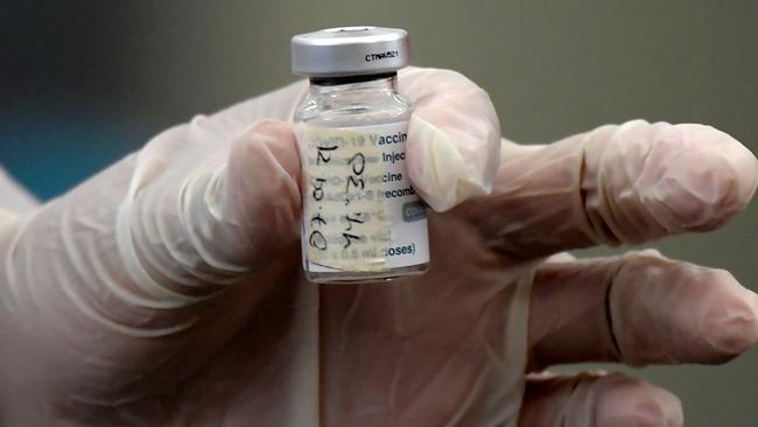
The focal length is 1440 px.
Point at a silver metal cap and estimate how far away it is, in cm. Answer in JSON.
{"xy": [350, 51], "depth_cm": 25.7}
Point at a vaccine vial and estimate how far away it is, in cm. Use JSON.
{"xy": [357, 158], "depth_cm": 25.8}
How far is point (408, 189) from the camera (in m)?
0.264
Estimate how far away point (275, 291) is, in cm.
32.5
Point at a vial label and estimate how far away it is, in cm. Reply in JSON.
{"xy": [359, 200], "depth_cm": 25.9}
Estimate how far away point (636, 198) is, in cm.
29.6
